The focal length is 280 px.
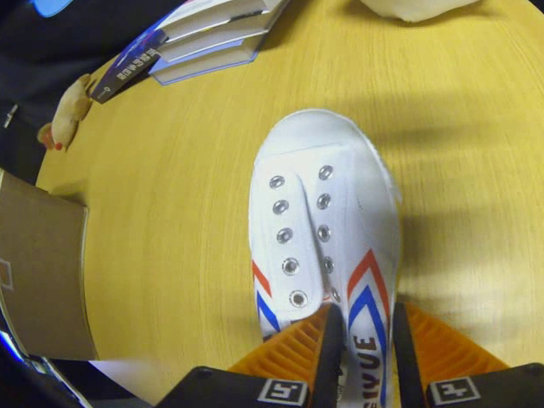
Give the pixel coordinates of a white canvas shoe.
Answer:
[321,220]

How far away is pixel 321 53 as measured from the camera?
0.26 metres

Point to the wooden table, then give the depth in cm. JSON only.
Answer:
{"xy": [520, 159], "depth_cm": 13.6}

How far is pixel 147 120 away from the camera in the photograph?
1.172ft

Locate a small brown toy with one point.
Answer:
(68, 111)

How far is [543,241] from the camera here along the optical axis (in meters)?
0.11

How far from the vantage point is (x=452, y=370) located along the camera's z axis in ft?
0.22

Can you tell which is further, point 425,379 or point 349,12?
point 349,12

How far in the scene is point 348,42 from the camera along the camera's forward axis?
0.813ft

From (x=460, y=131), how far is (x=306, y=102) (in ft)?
0.45

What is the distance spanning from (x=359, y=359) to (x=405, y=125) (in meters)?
0.18

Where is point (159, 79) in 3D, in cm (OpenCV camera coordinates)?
(-18.5, -19.9, 36.2)

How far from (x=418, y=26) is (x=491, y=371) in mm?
338

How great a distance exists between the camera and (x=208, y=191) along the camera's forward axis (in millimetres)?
254

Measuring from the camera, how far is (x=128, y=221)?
303 mm

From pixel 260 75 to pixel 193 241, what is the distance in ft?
0.67

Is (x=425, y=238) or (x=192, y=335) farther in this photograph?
(x=192, y=335)

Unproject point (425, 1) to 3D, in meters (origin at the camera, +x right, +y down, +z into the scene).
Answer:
(0.122, -0.228, 0.176)

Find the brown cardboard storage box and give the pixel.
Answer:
(40, 275)

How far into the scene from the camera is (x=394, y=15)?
21.6cm

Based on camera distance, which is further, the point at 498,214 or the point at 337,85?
the point at 337,85
